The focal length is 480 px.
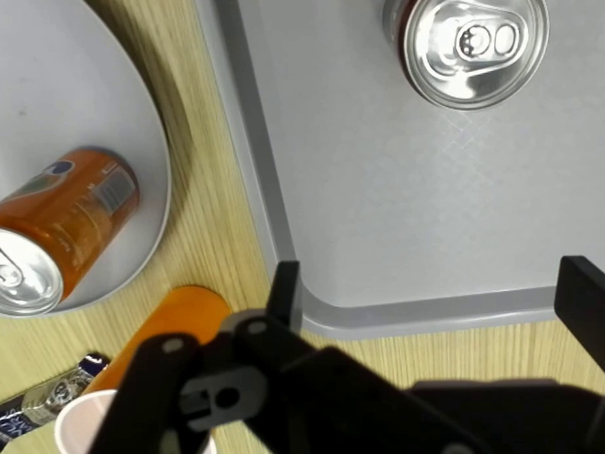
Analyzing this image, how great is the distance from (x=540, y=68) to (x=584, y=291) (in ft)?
0.615

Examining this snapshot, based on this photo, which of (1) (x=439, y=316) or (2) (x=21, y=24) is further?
(1) (x=439, y=316)

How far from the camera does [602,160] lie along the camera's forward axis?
0.968 feet

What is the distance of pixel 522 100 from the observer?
0.927ft

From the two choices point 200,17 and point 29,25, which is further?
point 29,25

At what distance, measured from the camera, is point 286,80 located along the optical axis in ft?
0.956

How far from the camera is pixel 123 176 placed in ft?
1.043

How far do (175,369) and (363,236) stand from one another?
250 millimetres

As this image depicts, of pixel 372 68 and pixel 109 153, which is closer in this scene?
pixel 372 68

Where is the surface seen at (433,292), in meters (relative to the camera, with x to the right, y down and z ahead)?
(0.100, 0.050, 0.356)

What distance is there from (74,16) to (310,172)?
0.531 feet

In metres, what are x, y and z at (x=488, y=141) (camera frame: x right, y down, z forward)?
(0.119, -0.055, 0.297)

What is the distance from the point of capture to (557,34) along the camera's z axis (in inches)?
10.34

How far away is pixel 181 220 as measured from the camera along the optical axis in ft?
1.144

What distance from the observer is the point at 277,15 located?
0.275 meters

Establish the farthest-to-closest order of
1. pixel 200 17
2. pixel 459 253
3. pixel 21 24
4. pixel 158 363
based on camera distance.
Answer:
pixel 459 253 > pixel 21 24 > pixel 200 17 > pixel 158 363

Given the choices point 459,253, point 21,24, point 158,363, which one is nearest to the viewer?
point 158,363

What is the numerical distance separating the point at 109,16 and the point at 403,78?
17.6 centimetres

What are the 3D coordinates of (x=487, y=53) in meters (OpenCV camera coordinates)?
(0.071, -0.066, 0.177)

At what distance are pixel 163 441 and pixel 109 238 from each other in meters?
0.234

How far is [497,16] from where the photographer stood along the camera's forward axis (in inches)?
6.73

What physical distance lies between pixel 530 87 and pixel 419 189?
0.300ft

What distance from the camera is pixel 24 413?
43.1 centimetres
